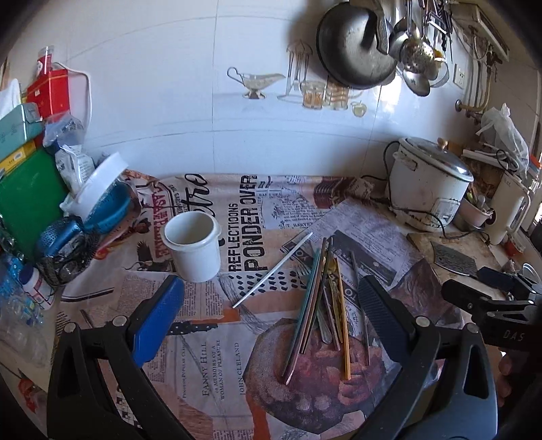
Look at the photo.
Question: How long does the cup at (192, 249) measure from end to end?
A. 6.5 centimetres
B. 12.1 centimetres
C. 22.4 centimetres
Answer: B

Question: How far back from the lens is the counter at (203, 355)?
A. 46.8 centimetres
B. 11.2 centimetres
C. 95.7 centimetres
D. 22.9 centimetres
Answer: D

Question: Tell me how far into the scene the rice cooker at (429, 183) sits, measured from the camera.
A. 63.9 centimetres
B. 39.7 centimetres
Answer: B

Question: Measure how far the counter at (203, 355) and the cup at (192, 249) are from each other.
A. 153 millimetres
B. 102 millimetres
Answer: A

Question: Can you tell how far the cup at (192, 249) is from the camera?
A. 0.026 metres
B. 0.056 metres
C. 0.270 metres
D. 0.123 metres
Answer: C

